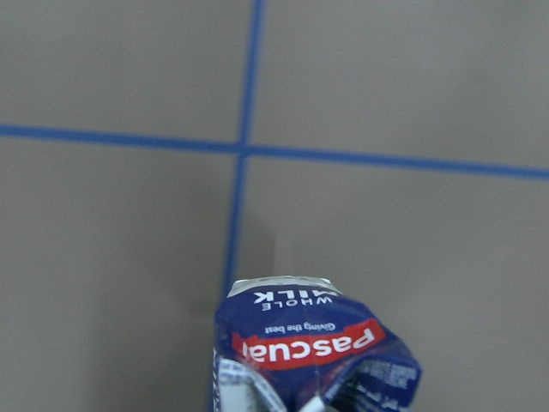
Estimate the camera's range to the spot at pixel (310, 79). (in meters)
about 0.365 metres

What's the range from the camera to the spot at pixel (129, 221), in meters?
about 0.355 metres

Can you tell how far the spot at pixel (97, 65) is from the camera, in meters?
about 0.352 metres

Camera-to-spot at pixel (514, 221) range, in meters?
about 0.392 metres

